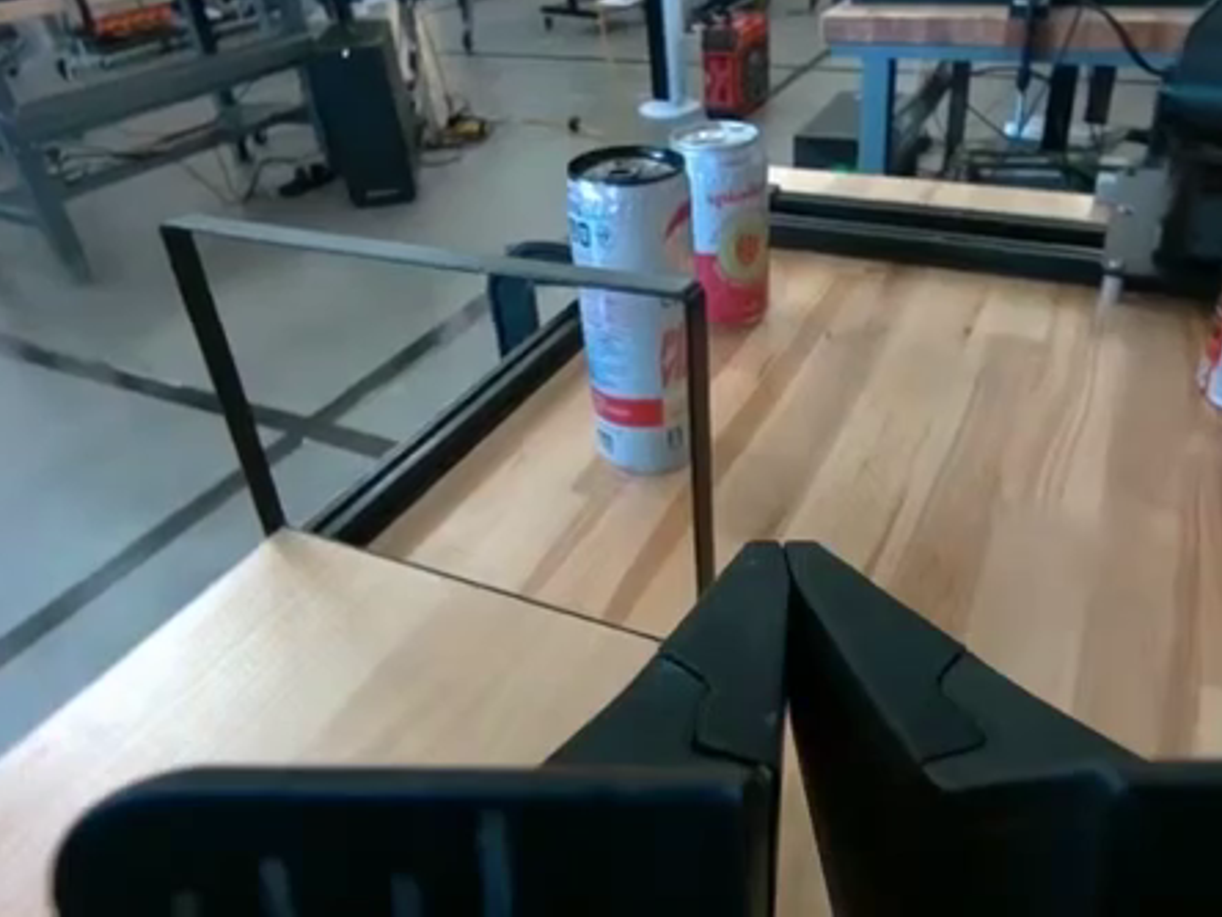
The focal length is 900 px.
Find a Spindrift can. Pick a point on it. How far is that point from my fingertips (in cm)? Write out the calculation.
Where the fingertips would meet: at (787, 585), depth ≈ 11.0 cm
Spindrift can: at (719, 147), depth ≈ 53.2 cm
Ahead = object depth − fingertip depth = 53.2 − 11.0 = 42.2 cm
Right of the fingertips ≈ -0.1 cm
Down from the fingertips ≈ -18.7 cm
Distance = √(ahead² + right² + down²) = √(42.2² + (-0.1)² + (-18.7)²) = 46.2 cm
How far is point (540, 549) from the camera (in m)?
0.423
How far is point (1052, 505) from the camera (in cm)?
42.9
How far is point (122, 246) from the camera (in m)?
3.277
